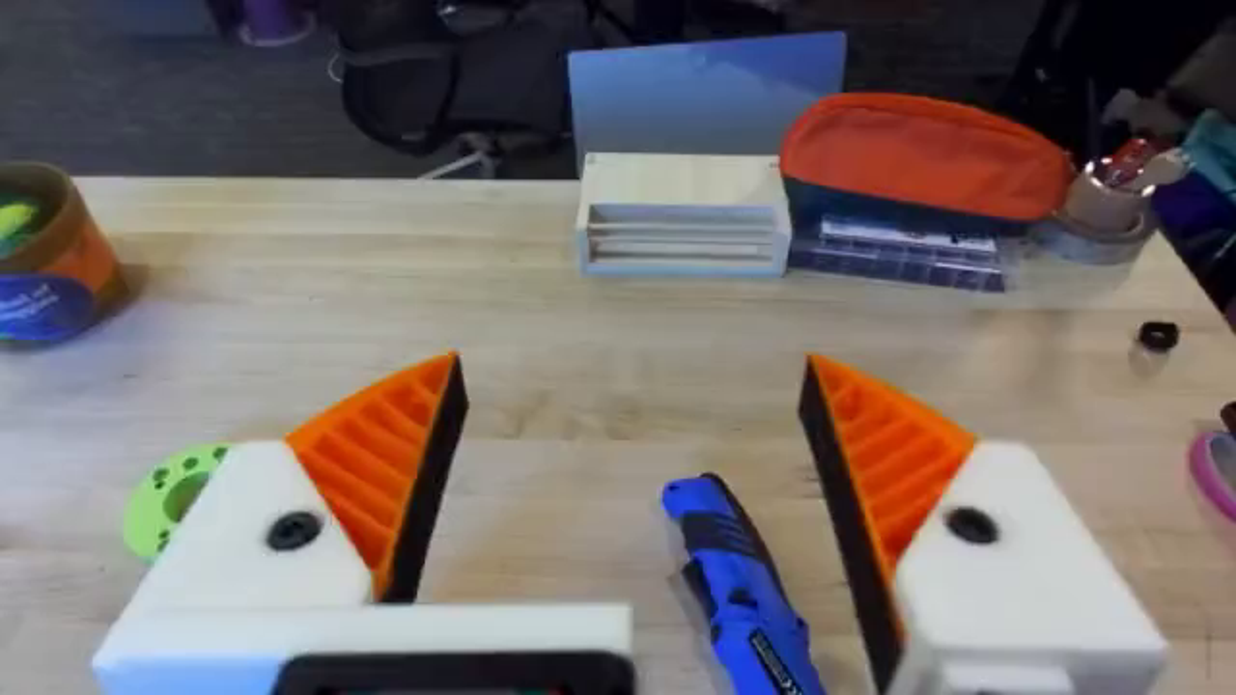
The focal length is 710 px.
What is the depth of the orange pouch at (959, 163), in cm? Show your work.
Actual span ~ 23.2 cm
Endpoints: (781, 158), (1070, 167)
Span in the image = sqrt((1070 - 781)**2 + (167 - 158)**2) = 289 px
Depth = focal length * actual span / span in the image = 710 * 23.2 / 289 = 57.0 cm
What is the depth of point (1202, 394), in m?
0.547
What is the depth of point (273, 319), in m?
0.603
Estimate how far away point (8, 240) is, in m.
0.530
